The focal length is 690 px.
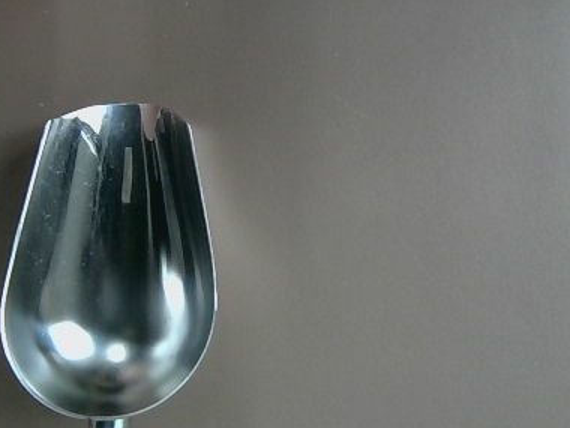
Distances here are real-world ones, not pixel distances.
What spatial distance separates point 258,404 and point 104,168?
0.140m

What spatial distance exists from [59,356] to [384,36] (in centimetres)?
21.8

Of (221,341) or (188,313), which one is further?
(221,341)

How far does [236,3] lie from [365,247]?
13.8 centimetres

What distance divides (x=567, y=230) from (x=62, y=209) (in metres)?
0.246

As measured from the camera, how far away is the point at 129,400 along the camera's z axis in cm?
31.6

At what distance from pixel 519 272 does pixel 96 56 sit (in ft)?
0.780

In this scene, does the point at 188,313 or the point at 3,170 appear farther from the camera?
the point at 3,170

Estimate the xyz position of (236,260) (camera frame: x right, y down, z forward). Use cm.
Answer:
(-2.4, 2.3, 35.0)

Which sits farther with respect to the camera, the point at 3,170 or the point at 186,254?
the point at 3,170

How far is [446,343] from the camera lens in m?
0.347

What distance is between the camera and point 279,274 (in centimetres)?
35.0

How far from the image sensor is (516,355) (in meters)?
0.346

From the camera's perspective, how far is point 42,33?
1.148 feet

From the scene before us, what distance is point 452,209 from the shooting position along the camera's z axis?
344 mm

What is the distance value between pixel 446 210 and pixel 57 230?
0.189 m

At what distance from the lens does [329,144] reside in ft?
1.134

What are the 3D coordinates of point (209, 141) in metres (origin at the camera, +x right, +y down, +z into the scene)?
(-0.038, -0.036, 0.348)

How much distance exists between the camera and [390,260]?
0.347 meters

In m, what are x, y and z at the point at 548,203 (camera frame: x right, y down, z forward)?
(0.130, -0.005, 0.342)

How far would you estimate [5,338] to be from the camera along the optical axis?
31.4 cm
